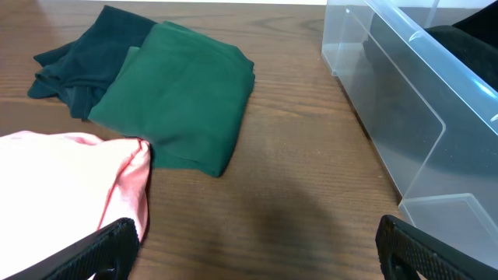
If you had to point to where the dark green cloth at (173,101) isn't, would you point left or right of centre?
right
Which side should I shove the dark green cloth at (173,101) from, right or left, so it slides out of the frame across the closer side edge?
right
